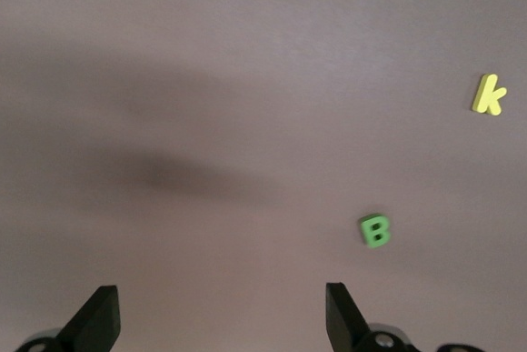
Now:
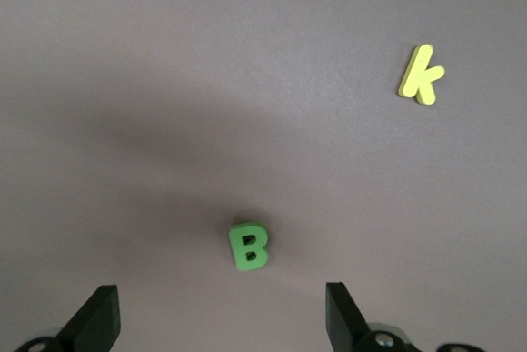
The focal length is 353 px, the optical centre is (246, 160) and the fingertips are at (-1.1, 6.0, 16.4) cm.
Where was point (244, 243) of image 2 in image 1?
[373, 229]
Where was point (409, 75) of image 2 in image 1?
[480, 97]
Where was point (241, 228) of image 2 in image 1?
[372, 219]
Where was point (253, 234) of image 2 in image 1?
[380, 222]
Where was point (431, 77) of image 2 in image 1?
[497, 96]
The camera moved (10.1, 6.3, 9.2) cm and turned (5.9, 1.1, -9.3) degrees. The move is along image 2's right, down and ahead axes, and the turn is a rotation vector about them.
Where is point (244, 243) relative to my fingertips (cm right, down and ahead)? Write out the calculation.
Match in image 1: (373, 229)
Lens distortion: small
With the camera's turn undone = (373, 229) rotated by (-5.9, -1.1, 9.3) degrees = (353, 287)
Shift in x = 353 - 244 = 109 px
Pixels from centre = 353 - 246 = 107 px
Depth = (focal length × move right - pixels from centre × move ahead) / shift = (353 × 10.1 - 107 × 9.2) / 109 = (3565.3 - 984.4) / 109 = 2580.9 / 109 = 23.7 cm
Right of the camera = (x - centre x) × depth / focal length = (244 - 246) × 23.7 / 353 = -0.1 cm
Down from the camera = (y - centre y) × depth / focal length = (243 - 160) × 23.7 / 353 = 5.6 cm
Offset = (right, down, depth) - fingertips = (-0.1, 5.6, 23.7) - (-1.1, 6.0, 16.4) = (1.0, -0.4, 7.3) cm
If I closed now, would that point be between the fingertips? no
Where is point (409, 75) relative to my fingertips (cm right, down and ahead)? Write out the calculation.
Match in image 1: (480, 97)
Lens distortion: small
With the camera's turn undone = (480, 97) rotated by (-5.9, -1.1, 9.3) degrees = (473, 171)
Shift in y = 171 - 75 = 96 px
Pixels from centre = 171 - 160 = 11 px
Depth = (focal length × move down - pixels from centre × move ahead) / shift = (353 × 6.3 - 11 × 9.2) / 96 = (2223.9 - 101.2) / 96 = 2122.7 / 96 = 22.1 cm
Right of the camera = (x - centre x) × depth / focal length = (409 - 246) × 22.1 / 353 = 10.2 cm
Down from the camera = (y - centre y) × depth / focal length = (75 - 160) × 22.1 / 353 = -5.3 cm
Offset = (right, down, depth) - fingertips = (10.2, -5.3, 22.1) - (-1.1, 6.0, 16.4) = (11.3, -11.3, 5.7) cm
If I closed now, would that point be between the fingertips? no
